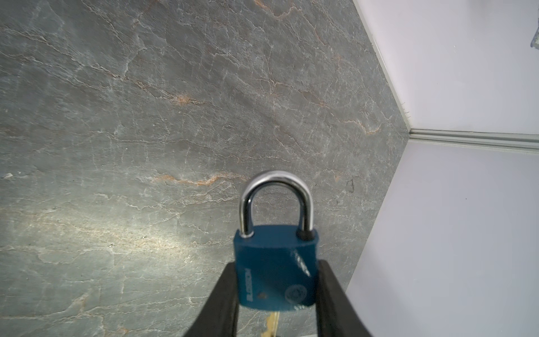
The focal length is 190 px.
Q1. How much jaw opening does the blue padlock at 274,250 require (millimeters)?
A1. 36

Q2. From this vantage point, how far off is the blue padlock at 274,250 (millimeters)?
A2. 79

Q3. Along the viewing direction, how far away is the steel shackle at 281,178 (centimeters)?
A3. 7.5

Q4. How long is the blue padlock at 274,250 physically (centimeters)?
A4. 6.0

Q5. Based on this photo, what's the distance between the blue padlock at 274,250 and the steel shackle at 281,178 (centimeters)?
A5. 2.9

